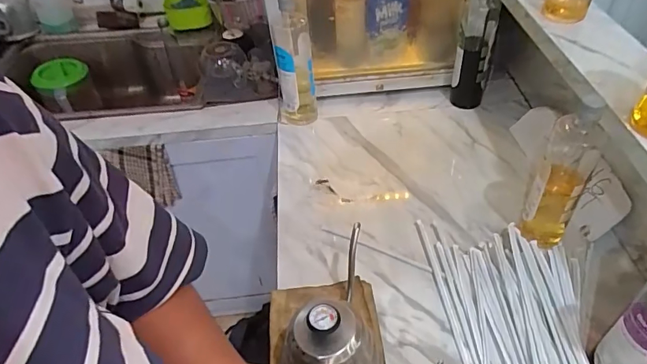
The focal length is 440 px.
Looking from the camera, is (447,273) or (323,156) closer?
(447,273)

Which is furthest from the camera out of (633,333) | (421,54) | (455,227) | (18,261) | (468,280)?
(421,54)

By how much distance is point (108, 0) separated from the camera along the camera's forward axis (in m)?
1.32

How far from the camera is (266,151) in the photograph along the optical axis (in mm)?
1016

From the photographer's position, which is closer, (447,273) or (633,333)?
(633,333)

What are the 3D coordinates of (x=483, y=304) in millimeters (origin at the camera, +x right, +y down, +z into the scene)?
(237, 181, 630)

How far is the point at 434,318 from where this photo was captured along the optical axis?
635 millimetres

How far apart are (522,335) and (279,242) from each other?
1.348 ft

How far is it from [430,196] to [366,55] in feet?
1.34

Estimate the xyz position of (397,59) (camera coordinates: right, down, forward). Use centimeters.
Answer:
(17.4, -28.4, 102.1)

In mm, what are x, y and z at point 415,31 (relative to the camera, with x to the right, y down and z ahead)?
(207, -335, 979)

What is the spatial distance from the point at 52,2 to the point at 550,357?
4.913 ft

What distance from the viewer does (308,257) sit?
2.419 ft

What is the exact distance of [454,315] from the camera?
24.87 inches

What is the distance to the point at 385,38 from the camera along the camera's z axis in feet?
3.30

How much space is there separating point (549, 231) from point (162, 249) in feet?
1.95

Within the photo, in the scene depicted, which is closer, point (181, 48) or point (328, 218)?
point (328, 218)

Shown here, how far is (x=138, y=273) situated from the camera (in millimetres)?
349

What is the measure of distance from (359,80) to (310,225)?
387mm

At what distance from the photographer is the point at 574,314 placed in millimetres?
592

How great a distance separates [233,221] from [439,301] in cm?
64.6

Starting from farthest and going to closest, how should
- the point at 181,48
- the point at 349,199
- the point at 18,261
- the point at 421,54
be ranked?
the point at 181,48 → the point at 421,54 → the point at 349,199 → the point at 18,261

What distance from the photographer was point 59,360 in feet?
0.68
